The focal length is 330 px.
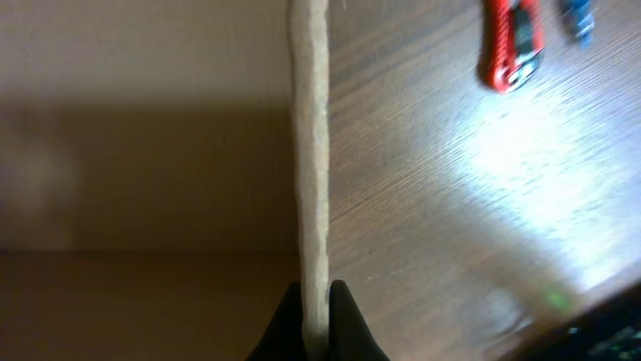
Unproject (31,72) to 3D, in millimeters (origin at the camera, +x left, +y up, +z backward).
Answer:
(170, 64, -189)

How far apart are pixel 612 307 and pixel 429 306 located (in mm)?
198

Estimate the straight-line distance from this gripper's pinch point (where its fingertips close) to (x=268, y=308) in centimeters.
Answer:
11.9

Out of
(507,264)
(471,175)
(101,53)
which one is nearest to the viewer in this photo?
(101,53)

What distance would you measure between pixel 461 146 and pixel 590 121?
0.351 feet

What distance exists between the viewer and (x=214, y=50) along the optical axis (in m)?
0.198

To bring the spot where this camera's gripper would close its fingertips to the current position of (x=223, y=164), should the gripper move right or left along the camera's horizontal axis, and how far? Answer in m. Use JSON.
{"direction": "left", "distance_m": 0.065}

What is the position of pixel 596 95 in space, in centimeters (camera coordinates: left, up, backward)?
(-20.8, 6.5, -24.3)

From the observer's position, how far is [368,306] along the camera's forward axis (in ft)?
0.914

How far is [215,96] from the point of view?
0.676 ft

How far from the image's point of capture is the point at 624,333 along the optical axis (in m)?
0.307

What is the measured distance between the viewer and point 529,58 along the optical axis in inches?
8.66

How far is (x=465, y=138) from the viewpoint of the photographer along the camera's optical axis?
240 millimetres

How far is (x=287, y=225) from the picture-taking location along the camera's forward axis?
240 millimetres

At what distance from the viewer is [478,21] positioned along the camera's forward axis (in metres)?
0.214

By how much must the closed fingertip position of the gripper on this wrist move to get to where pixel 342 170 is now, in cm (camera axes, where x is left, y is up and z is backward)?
(-1.6, 4.1, -14.0)

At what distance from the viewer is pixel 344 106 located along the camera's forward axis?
220 millimetres

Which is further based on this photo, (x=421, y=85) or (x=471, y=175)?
(x=471, y=175)

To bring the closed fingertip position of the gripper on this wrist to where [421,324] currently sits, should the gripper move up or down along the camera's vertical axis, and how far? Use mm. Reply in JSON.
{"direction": "down", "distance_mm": 96}

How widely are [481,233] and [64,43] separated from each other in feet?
1.045

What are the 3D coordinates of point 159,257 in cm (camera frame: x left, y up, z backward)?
(11.6, -5.4, -23.3)

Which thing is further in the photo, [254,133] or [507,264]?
[507,264]

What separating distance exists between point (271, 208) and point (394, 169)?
9.3 cm

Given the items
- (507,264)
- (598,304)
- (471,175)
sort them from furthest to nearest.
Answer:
1. (598,304)
2. (507,264)
3. (471,175)

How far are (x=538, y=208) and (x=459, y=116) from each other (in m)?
0.113

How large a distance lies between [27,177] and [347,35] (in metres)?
0.226
